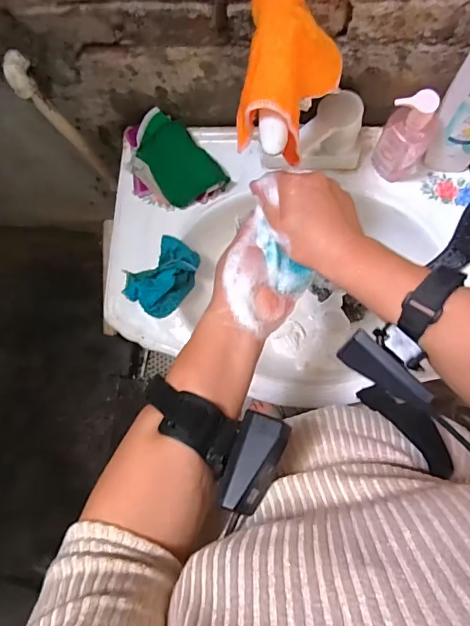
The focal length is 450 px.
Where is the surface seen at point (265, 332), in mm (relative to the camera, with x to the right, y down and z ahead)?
(26, 16, 374)

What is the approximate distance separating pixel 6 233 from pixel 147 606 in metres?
1.55

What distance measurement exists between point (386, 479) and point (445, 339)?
0.10 metres

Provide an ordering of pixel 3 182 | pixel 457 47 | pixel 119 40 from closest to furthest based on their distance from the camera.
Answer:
pixel 457 47, pixel 119 40, pixel 3 182

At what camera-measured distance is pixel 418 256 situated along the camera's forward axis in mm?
638

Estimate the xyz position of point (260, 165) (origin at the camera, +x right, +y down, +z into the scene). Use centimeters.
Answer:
(3.8, -22.2, 67.5)

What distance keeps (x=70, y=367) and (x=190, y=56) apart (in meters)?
1.21

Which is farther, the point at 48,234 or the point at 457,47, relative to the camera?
the point at 48,234

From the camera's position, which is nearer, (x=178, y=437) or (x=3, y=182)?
(x=178, y=437)

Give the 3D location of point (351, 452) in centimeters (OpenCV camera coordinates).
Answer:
(9.7, 11.6, 37.4)

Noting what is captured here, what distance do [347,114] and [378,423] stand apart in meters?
0.39

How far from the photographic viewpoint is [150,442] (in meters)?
0.32

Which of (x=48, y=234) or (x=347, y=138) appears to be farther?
(x=48, y=234)

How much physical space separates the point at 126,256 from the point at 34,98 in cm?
25.5

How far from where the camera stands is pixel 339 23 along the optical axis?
19.59 inches

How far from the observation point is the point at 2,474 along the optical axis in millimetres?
1483

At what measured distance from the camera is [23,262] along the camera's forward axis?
1580 mm

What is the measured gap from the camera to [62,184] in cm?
105.8

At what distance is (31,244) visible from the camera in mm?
1595

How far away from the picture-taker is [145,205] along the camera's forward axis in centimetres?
70.5

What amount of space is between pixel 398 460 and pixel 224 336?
173 millimetres

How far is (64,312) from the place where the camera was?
1.69 metres

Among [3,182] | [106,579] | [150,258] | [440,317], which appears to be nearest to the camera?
[106,579]
